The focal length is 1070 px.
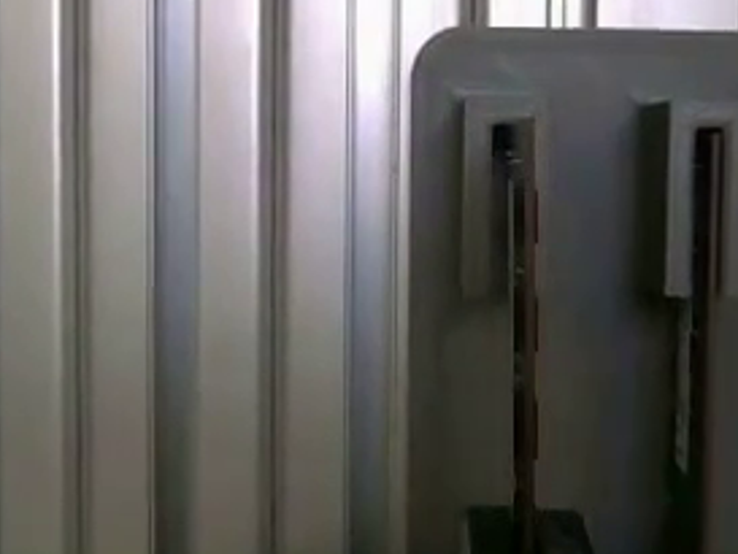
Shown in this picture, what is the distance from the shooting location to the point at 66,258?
0.219 meters

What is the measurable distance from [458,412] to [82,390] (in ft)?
0.249

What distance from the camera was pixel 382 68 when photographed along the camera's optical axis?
212 mm

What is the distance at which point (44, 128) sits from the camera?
216mm

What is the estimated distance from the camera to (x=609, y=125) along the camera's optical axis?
0.662ft

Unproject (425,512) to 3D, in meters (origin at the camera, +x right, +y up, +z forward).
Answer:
(0.012, -0.047, 0.215)

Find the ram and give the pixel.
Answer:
[517,336]

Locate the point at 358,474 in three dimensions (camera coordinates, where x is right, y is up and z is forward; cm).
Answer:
(-0.2, -4.0, 22.1)

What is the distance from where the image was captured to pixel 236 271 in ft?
0.714

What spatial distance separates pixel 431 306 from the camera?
210 millimetres

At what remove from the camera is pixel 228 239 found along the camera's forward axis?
21.7cm

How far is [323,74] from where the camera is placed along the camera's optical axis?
213mm

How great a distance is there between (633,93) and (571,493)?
3.12 inches

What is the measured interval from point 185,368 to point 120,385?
0.044 ft

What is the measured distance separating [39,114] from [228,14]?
0.043m
